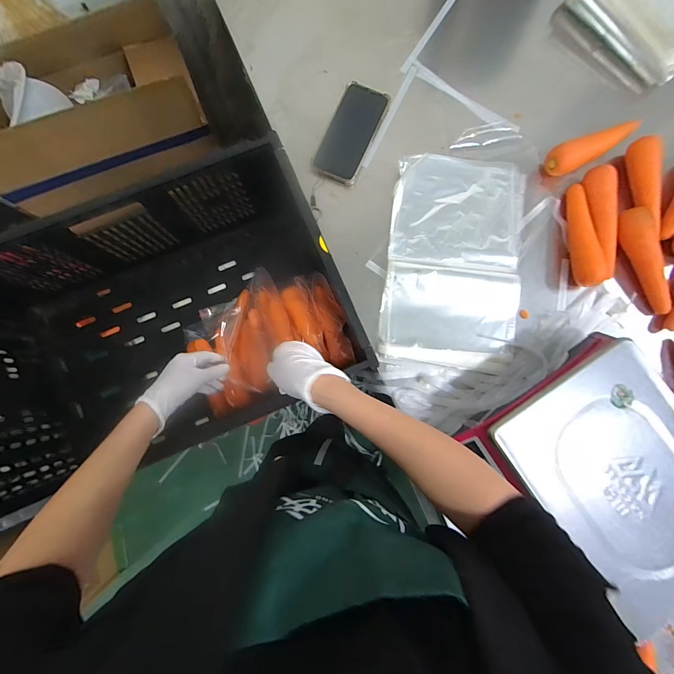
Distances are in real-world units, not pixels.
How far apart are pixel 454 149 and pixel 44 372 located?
2.803ft

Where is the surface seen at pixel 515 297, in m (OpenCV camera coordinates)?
(0.279, -0.061, 0.501)

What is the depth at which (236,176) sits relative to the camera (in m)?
0.53

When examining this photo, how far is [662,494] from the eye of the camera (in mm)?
388

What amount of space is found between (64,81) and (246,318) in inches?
34.08

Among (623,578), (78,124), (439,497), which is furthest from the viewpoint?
(78,124)

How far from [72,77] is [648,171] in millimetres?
1307

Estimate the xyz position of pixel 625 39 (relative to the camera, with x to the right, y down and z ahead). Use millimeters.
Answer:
(507, -523, 562)

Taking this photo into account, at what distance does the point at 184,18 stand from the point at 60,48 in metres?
0.32

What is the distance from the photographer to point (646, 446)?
38.6 centimetres

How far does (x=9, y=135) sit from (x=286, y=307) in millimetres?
819

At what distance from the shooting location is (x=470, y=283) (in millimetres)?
499

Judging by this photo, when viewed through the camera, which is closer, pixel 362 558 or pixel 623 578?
pixel 362 558

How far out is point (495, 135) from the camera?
53.5 centimetres

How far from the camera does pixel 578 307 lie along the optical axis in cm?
51.5

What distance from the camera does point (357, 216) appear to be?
20.77 inches

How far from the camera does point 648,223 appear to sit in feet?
1.66

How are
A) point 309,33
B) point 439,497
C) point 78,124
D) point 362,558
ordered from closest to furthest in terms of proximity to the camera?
point 362,558 → point 439,497 → point 309,33 → point 78,124

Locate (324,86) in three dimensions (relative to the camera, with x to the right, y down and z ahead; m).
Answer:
(-0.021, -0.428, 0.547)

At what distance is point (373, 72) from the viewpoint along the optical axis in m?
0.54

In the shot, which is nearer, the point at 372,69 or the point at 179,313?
the point at 372,69

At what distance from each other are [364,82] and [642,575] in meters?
0.79

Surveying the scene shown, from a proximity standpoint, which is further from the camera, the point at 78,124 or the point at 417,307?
the point at 78,124
